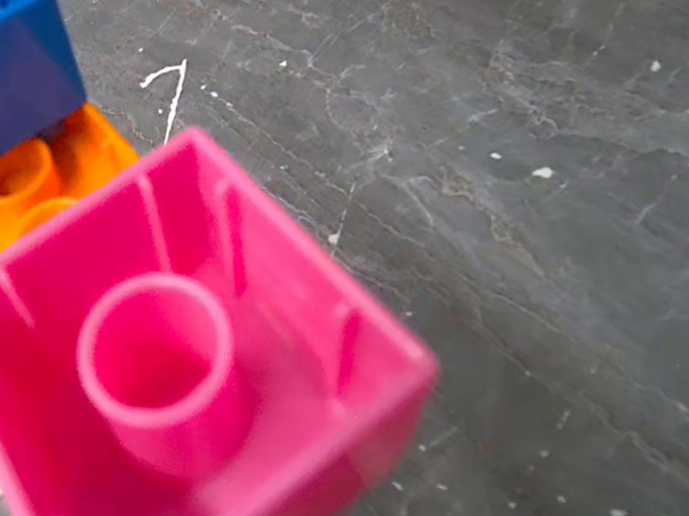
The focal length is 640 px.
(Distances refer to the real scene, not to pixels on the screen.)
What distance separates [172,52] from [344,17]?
81mm

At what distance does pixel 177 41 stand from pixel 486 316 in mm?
183

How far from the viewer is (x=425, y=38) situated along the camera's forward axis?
301 millimetres

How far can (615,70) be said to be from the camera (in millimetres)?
292

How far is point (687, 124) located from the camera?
276mm

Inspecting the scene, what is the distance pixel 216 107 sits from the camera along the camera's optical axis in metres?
0.275

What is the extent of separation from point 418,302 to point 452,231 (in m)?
0.031

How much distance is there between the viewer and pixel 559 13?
1.021 feet

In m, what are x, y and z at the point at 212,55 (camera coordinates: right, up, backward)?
(-0.062, 0.089, -0.293)

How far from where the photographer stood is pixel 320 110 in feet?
0.903

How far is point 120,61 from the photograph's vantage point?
0.952 feet

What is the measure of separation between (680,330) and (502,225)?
5.6 cm

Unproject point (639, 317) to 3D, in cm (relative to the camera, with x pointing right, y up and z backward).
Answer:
(8.4, -1.6, -23.2)

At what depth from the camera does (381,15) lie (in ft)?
1.017

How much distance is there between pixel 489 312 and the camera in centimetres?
22.9

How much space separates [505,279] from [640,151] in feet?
0.239

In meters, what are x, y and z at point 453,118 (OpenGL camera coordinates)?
(0.038, 0.052, -0.275)
